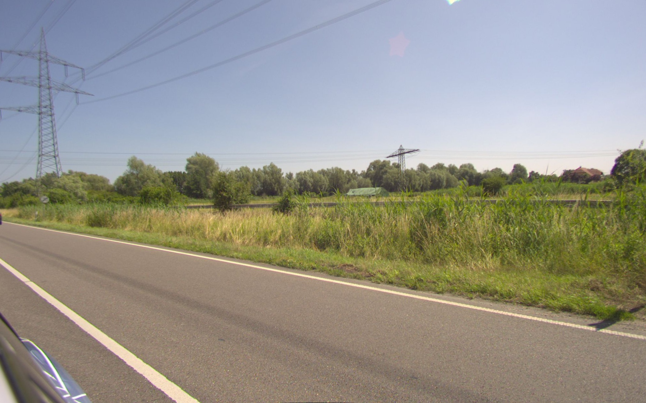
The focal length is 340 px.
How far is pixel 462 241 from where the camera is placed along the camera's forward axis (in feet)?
25.7

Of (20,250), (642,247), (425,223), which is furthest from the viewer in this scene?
(20,250)

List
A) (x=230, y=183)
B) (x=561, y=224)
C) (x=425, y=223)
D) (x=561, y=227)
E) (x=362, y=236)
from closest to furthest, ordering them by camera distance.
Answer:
(x=561, y=227)
(x=561, y=224)
(x=425, y=223)
(x=362, y=236)
(x=230, y=183)

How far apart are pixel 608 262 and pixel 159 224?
17.2m

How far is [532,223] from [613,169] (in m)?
71.8

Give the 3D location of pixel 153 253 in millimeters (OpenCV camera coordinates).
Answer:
(-5019, 1594, 10272)

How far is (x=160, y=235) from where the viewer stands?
15966mm

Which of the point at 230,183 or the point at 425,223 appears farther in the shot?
the point at 230,183

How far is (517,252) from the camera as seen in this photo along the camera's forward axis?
6.89m

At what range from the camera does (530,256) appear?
6937 mm

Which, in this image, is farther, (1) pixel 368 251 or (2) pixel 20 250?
(2) pixel 20 250

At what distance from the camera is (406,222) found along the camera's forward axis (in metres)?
8.71

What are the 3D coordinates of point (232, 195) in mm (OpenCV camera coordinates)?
(-6946, -382, 27424)

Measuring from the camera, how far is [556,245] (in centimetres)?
650

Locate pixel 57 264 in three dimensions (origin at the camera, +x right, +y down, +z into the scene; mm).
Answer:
(-6725, 1618, 8655)

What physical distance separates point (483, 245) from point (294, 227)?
6.49m

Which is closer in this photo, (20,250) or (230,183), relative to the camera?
(20,250)

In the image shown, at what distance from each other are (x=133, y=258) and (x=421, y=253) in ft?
25.5

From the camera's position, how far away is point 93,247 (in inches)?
484

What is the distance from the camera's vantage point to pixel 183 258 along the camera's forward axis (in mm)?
9160

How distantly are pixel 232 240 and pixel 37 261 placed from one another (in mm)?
5705

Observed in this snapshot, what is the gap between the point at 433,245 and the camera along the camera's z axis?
26.2ft

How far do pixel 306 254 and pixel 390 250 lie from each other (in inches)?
88.1
